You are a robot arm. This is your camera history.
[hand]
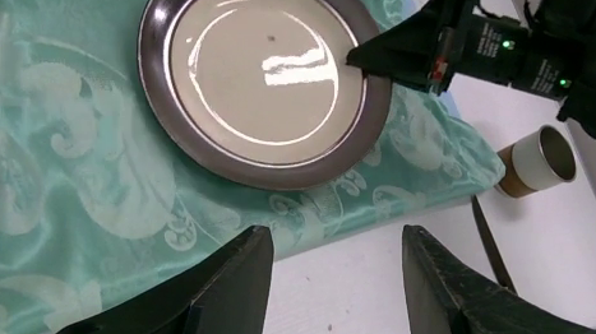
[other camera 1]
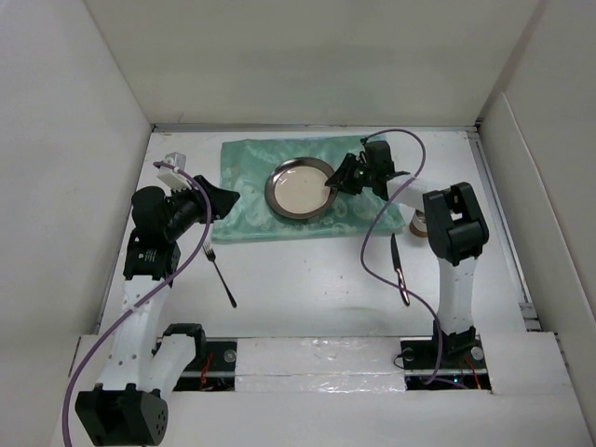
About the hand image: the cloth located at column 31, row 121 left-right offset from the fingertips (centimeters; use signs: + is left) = 21.4
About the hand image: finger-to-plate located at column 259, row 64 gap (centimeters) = 32.8
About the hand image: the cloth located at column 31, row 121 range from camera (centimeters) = 33.8
